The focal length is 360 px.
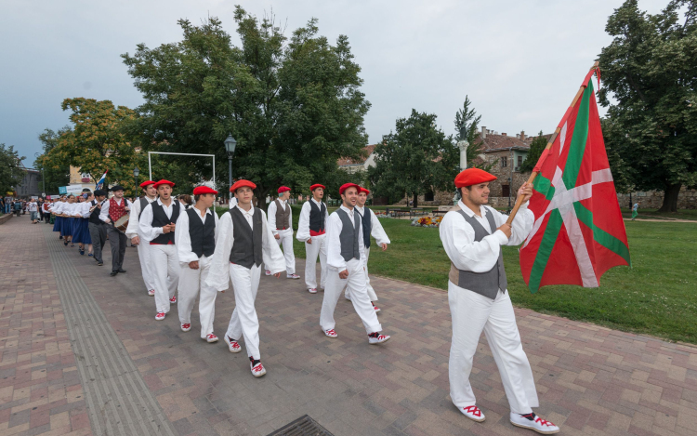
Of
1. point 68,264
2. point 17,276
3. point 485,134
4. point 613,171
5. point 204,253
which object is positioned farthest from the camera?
point 485,134

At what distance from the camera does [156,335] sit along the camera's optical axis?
4.66 m

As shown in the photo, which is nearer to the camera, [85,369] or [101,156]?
[85,369]

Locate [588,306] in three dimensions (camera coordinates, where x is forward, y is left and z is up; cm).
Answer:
(546, -362, -133)

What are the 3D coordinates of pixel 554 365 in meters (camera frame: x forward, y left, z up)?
(3.71, -2.11, -1.52)

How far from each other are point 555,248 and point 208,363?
3699 mm

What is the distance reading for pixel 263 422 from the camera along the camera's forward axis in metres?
2.85

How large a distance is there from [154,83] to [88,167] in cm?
1436

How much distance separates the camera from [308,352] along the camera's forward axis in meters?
4.09

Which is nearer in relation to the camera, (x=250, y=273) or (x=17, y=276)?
(x=250, y=273)

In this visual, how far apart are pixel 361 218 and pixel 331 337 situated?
1.54m

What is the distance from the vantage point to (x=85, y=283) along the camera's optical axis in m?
7.66

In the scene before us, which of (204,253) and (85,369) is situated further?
(204,253)

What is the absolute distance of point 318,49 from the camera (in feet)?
72.8

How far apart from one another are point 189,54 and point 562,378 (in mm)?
22272

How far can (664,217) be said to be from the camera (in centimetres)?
2512

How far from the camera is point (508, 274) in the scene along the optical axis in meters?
7.73

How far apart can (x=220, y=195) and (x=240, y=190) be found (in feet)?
81.2

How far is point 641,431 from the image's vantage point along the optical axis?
2.68m

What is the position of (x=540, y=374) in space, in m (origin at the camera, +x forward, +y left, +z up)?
(3.55, -1.89, -1.53)

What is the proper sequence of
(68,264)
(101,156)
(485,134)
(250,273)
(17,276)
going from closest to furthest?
1. (250,273)
2. (17,276)
3. (68,264)
4. (101,156)
5. (485,134)

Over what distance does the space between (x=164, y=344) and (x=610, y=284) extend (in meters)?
7.49

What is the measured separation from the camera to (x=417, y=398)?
317cm
